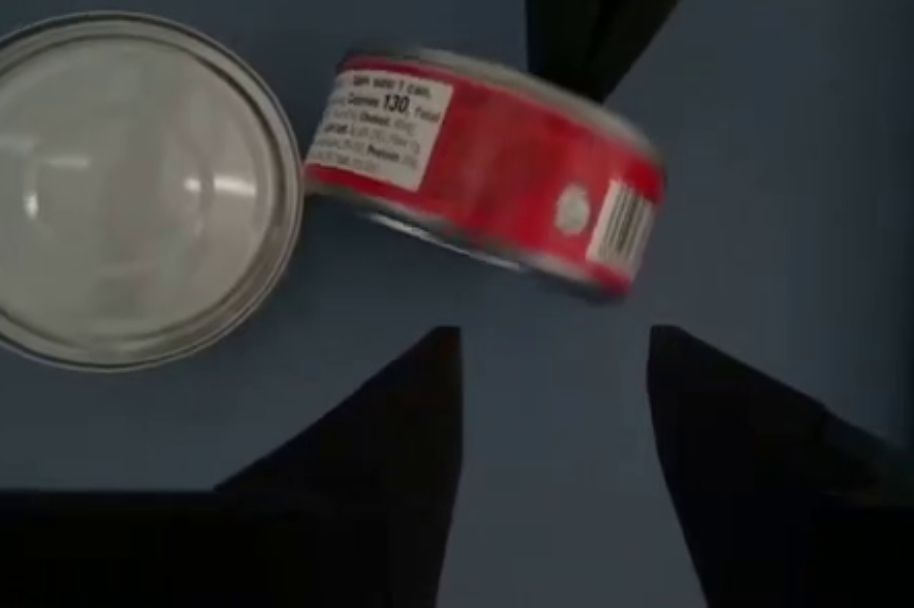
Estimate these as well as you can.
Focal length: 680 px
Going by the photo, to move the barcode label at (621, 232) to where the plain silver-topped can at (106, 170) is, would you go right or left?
Left.

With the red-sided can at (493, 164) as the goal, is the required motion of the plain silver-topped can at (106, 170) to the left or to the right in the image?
Right.

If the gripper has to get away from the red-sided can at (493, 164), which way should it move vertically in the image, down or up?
Down.

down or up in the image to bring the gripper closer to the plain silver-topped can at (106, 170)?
Up.

